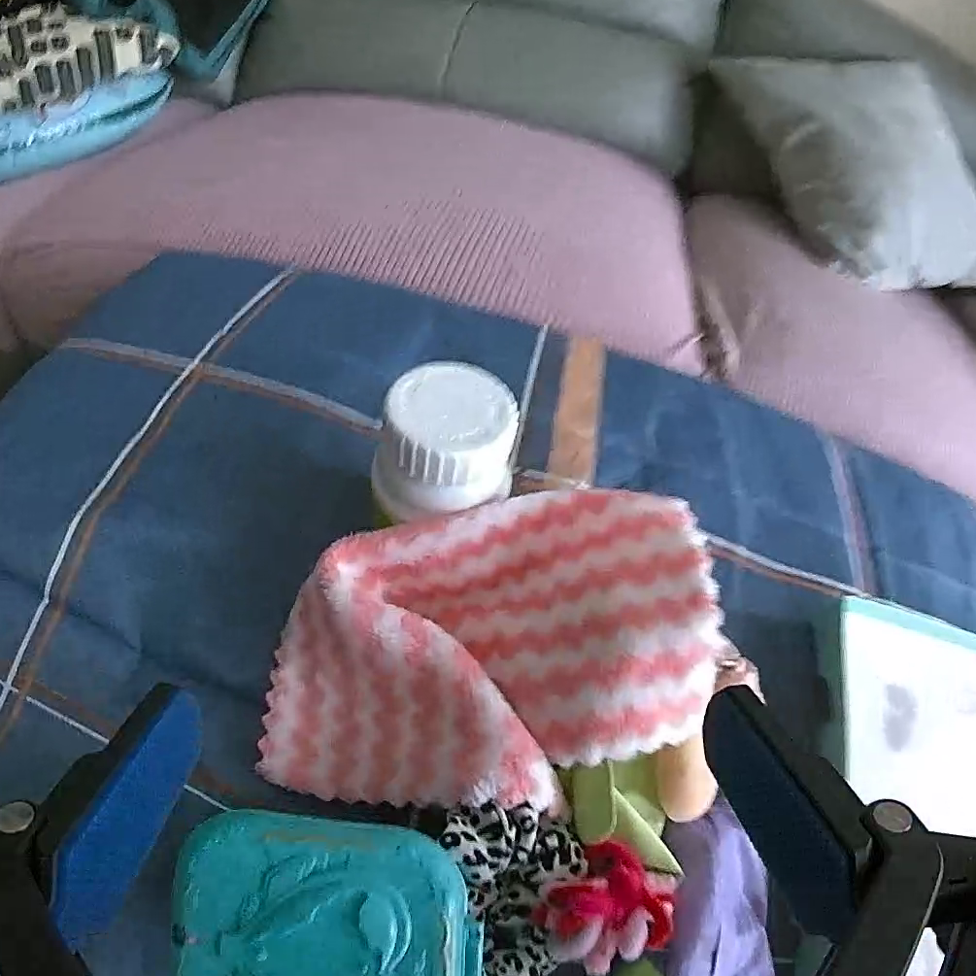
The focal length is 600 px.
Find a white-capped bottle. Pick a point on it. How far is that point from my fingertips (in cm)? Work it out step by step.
Where the fingertips would meet: pixel (446, 676), depth ≈ 13.1 cm
White-capped bottle: pixel (447, 450), depth ≈ 20.3 cm
Ahead = object depth - fingertip depth = 20.3 - 13.1 = 7.2 cm
Right of the fingertips ≈ 0.0 cm
Down from the fingertips ≈ -5.9 cm
Distance = √(ahead² + right² + down²) = √(7.2² + 0.0² + (-5.9)²) = 9.3 cm
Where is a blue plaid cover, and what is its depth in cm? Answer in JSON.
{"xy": [218, 522], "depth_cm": 27.2}
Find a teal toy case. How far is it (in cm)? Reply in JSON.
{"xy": [320, 945], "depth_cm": 11.9}
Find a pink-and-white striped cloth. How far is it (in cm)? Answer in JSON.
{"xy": [510, 658], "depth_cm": 20.9}
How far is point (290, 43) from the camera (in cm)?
72.5
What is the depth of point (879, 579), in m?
0.306
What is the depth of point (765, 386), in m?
0.447
